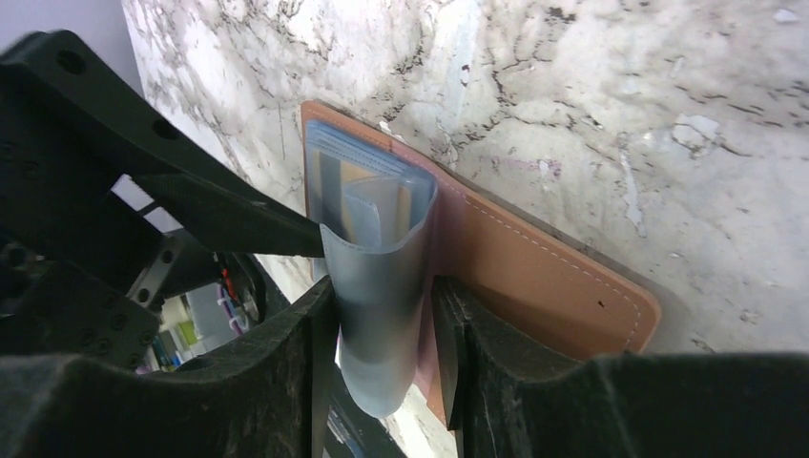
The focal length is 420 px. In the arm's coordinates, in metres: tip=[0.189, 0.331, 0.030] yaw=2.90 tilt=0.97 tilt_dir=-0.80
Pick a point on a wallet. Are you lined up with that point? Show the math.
Wallet: at (580, 309)
Spot straight below the gripper: (388, 282)
Error right in the picture ≈ 0.061 m
Error up in the picture ≈ 0.012 m (measured in the arm's xy plane; from this camera angle, the point appears below the landing spot)
Picture right, in the arm's axes = (cos(yaw), sin(yaw)) = (cos(2.90), sin(2.90)) = (-0.971, 0.239)
Picture up, in the arm's axes = (-sin(yaw), cos(yaw)) = (-0.239, -0.971)
Move = error right × picture right + error up × picture up = 0.061 × (-0.971, 0.239) + 0.012 × (-0.239, -0.971) = (-0.062, 0.003) m
New position = tip + move = (0.189, 0.331) + (-0.062, 0.003) = (0.127, 0.334) m
Distance to move = √((-0.062)² + 0.003²) = 0.062 m
Lined up (within 0.02 m)? 0.062 ≥ 0.02, so no
